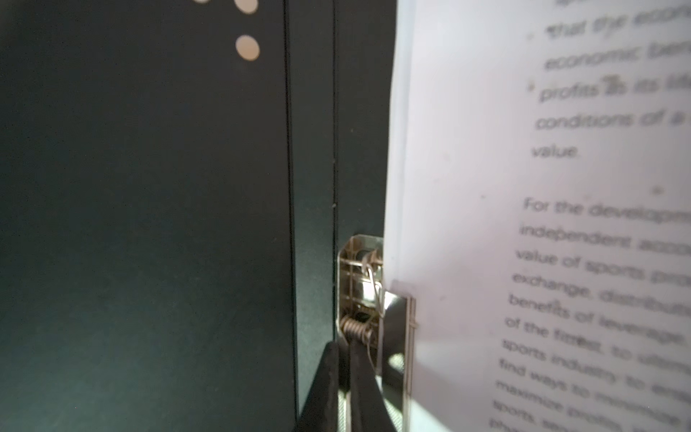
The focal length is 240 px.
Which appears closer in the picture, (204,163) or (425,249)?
(425,249)

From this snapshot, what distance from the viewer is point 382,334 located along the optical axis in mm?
90

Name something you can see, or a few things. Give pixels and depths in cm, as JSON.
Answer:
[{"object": "files", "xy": [524, 187], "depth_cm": 6.4}, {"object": "metal spine clip", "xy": [361, 284], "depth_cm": 9.3}]

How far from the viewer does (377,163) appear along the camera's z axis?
8.5 centimetres

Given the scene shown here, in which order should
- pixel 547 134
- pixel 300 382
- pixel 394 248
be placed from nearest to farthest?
1. pixel 547 134
2. pixel 394 248
3. pixel 300 382

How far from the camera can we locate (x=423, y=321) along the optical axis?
0.082m

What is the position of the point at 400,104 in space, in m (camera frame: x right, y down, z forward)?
(0.018, -0.034, 0.077)

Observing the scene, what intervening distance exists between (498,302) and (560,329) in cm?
1.5

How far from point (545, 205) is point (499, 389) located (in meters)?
0.053

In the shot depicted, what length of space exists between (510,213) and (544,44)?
39 mm

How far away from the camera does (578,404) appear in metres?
0.064

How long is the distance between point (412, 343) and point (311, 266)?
4.8cm

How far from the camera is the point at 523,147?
0.063 m

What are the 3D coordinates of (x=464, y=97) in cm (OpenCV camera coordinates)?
(3.4, -3.1, 6.8)

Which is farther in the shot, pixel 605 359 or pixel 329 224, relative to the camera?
pixel 329 224

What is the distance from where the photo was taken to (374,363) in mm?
91

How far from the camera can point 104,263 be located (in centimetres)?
9.5

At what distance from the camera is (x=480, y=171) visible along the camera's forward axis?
0.224ft
